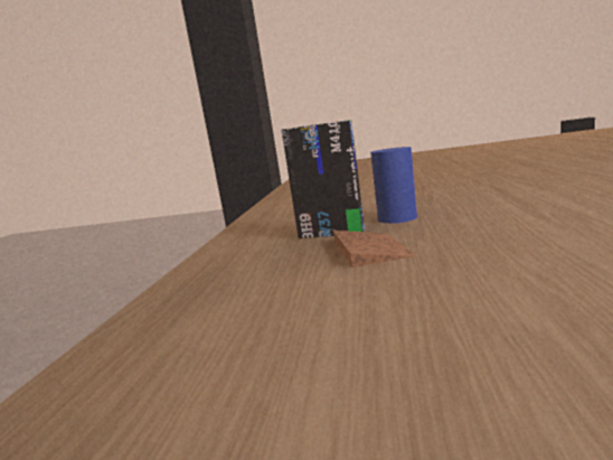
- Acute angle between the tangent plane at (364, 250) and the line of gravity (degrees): 77°
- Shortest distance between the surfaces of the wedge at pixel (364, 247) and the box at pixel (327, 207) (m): 0.011m
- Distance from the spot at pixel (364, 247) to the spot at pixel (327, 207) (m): 0.084m
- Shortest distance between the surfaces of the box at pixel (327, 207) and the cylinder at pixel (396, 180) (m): 0.025m
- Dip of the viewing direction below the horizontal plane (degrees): 13°
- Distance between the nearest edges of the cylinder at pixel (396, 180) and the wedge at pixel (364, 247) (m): 0.035m
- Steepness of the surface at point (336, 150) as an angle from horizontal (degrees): 90°
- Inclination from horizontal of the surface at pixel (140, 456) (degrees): 0°
